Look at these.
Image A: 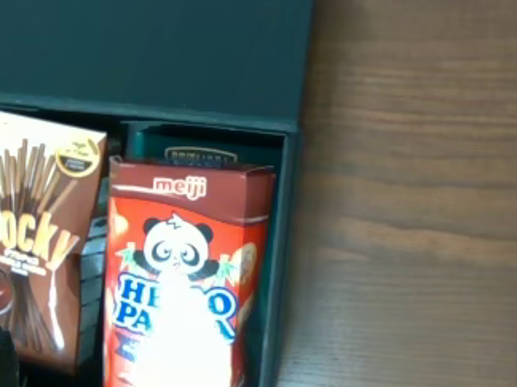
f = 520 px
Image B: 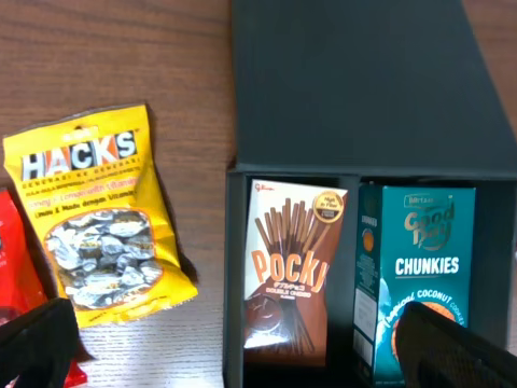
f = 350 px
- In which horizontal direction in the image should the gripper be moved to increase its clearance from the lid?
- Left
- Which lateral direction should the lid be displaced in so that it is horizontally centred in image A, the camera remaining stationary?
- Right
